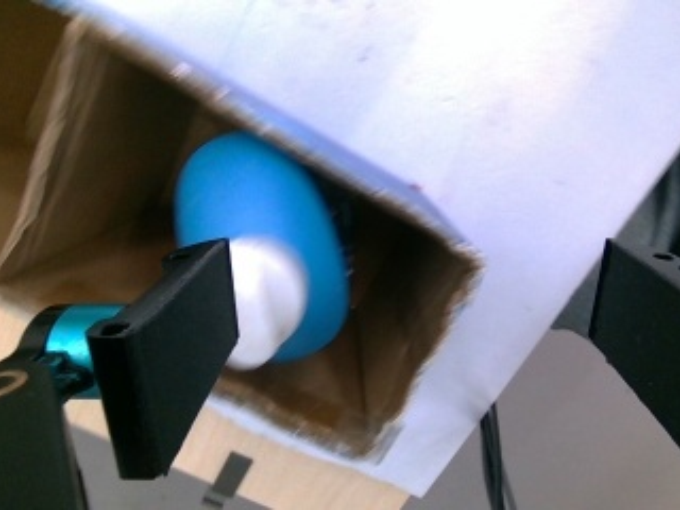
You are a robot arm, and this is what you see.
(1) Work out whether the spot at [557, 434] or the spot at [549, 90] is the more distant one.
Solution: spot at [557, 434]
(2) What distance separates the spot at [417, 28] from the camera in cm? Just the number.
Solution: 29.1
(3) please estimate depth for the spot at [623, 54]
I need it in cm. Just the number.
Solution: 29.1
(4) Which one is less deep in the scene, the spot at [145, 66] or the spot at [304, 39]?
Solution: spot at [145, 66]
(5) So how far away from us is the spot at [198, 32] in this picture in cm? Just the number.
Solution: 29.6
